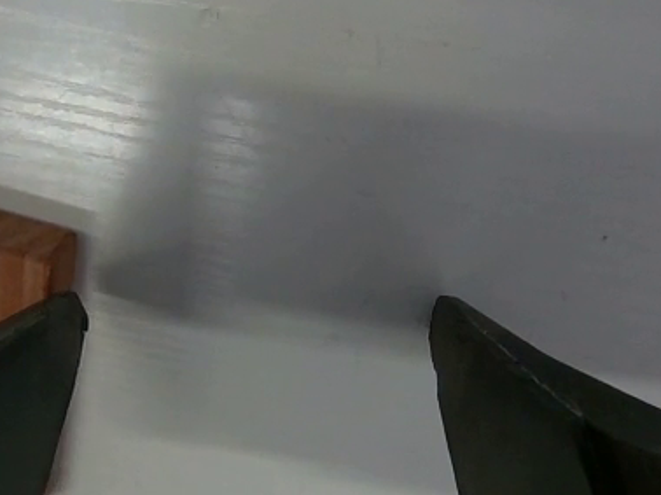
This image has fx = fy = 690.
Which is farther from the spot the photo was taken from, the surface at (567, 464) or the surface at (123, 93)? the surface at (123, 93)
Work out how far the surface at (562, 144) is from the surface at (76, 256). approximately 105 mm
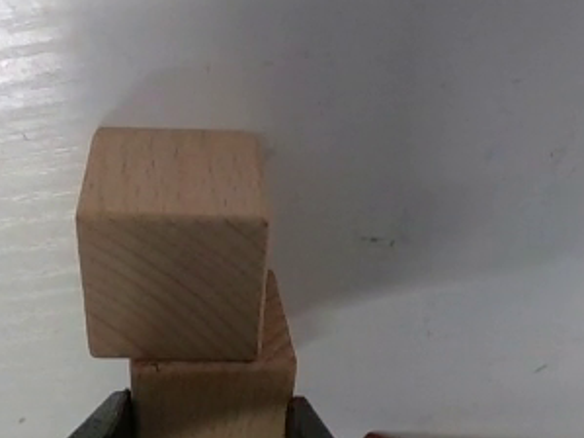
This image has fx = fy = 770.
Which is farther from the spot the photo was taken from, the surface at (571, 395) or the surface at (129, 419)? the surface at (571, 395)
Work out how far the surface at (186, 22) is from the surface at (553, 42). approximately 64 mm
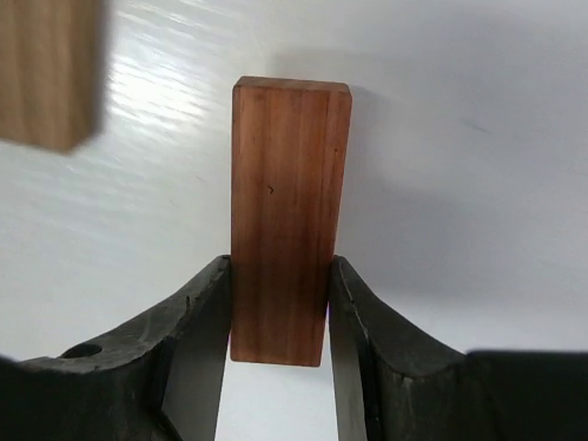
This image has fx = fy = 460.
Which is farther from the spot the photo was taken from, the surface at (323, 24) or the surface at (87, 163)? the surface at (87, 163)
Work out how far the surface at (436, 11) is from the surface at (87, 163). approximately 115 mm
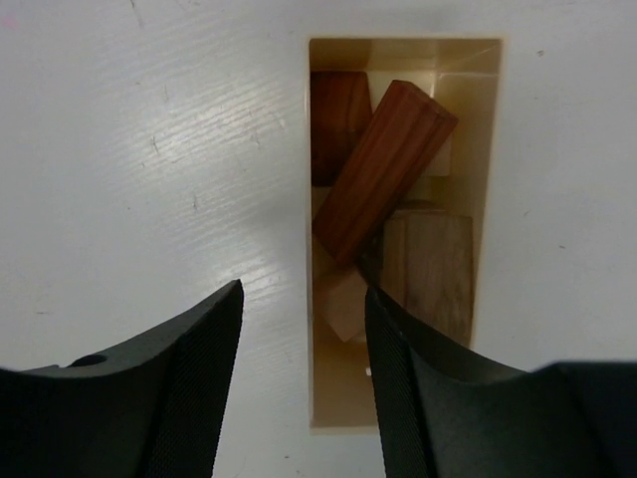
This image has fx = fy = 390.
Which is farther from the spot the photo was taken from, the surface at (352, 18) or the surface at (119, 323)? the surface at (119, 323)
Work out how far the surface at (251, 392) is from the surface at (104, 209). approximately 145 mm
